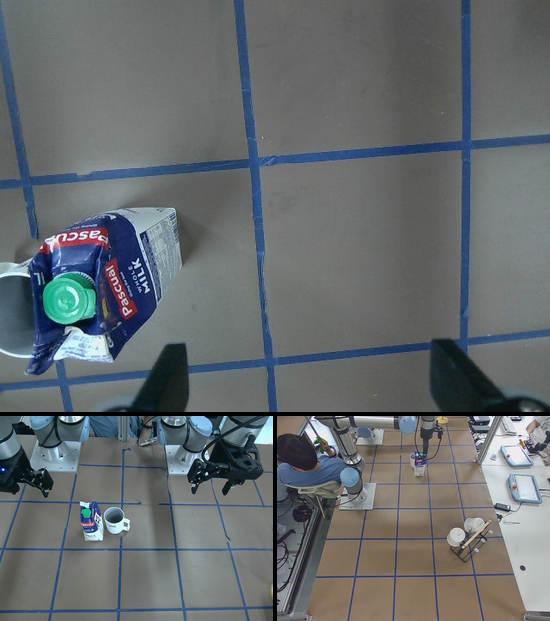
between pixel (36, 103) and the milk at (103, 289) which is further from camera pixel (36, 103)
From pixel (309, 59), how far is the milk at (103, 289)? 29.7 centimeters
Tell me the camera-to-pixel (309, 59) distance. 41.7 centimeters
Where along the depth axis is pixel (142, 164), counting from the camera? 42.7 centimeters
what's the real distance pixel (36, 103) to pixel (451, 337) 53.7 centimeters
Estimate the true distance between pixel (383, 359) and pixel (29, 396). 42.6 centimeters
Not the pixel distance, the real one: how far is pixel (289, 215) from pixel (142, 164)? 16.7 centimeters
